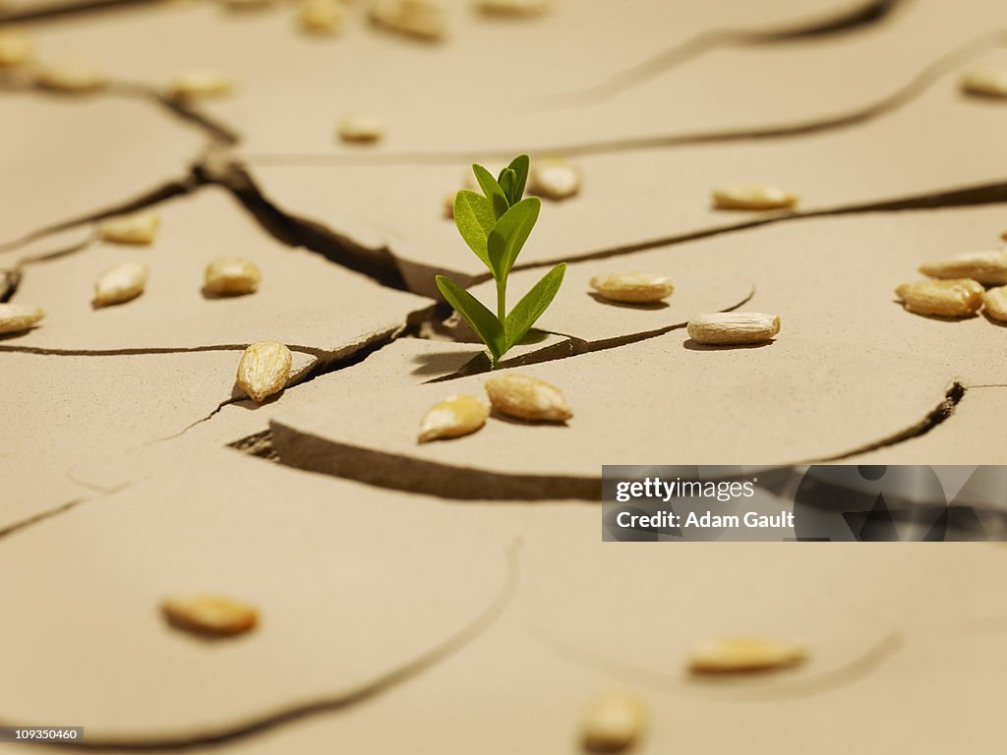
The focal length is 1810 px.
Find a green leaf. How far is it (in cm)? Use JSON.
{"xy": [475, 316], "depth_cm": 19.2}
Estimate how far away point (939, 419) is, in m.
0.180
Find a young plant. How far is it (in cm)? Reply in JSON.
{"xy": [500, 254], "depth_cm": 19.1}
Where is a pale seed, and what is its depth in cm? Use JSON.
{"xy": [744, 656], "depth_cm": 14.9}
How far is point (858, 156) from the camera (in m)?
0.251
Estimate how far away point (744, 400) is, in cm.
18.1
